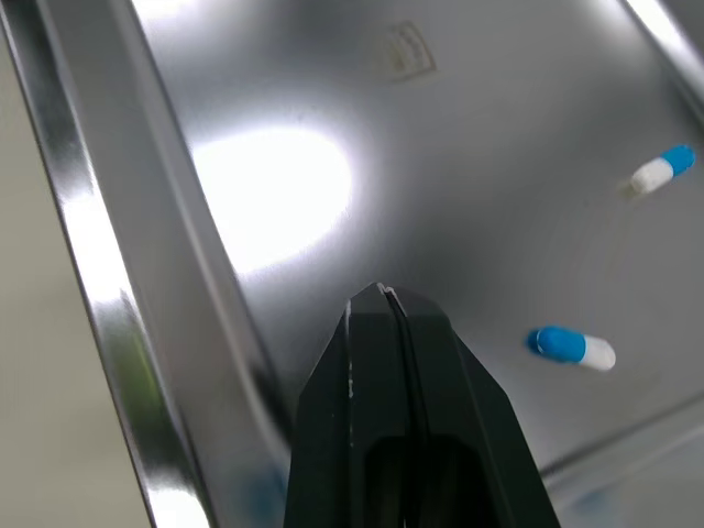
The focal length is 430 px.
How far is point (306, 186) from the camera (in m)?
0.122
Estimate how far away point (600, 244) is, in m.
0.128
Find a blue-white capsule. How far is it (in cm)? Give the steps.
Location: (563, 345)
Opposite edges: (529, 337), (615, 358)
Size in pixels = sqrt((615 - 529)^2 + (358 - 337)^2) = 89 px
Actual size: about 2.5 cm
Distance = focal length * actual size / size in pixels = 430 * 2.5 / 89 = 12.1 cm
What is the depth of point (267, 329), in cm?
11.1
